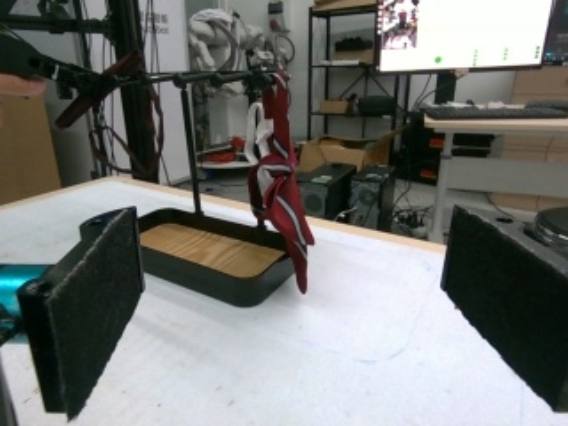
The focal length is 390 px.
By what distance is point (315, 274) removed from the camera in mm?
386

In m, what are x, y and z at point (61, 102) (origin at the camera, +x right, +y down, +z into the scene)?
(-1.285, -0.640, 2.115)

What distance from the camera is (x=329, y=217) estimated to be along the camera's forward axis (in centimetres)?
174.9

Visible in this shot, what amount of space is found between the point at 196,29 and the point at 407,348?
2.864 meters

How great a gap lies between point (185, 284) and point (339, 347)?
0.154 metres

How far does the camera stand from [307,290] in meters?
0.358

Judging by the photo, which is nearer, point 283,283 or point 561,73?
point 283,283

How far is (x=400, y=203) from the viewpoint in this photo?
8.060 feet

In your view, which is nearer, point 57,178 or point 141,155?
point 141,155

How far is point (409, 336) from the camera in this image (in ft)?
0.980

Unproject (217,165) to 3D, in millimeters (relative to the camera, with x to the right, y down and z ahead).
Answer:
(-519, -363, 2958)

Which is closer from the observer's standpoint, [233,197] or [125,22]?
[125,22]

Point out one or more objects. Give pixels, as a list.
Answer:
- hanging striped tie (279, 178)

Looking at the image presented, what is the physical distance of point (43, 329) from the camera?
2.30 inches

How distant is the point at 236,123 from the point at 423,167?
1510mm

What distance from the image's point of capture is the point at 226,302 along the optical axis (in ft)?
1.097

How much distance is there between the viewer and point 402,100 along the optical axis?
3.053 metres

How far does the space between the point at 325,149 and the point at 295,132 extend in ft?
3.242
